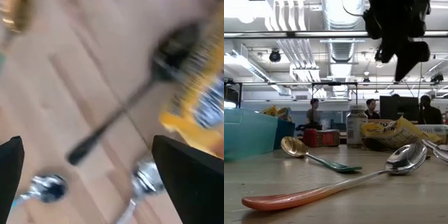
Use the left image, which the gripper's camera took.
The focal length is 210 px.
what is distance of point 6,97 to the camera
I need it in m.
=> 0.255 meters.
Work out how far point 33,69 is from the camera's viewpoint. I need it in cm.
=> Point 33,69 sits about 24.9 centimeters away.
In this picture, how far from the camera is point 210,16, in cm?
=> 23.4 centimeters from the camera.
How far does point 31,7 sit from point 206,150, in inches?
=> I'd say 9.5 inches.
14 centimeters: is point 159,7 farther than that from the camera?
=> Yes
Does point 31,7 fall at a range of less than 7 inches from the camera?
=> No
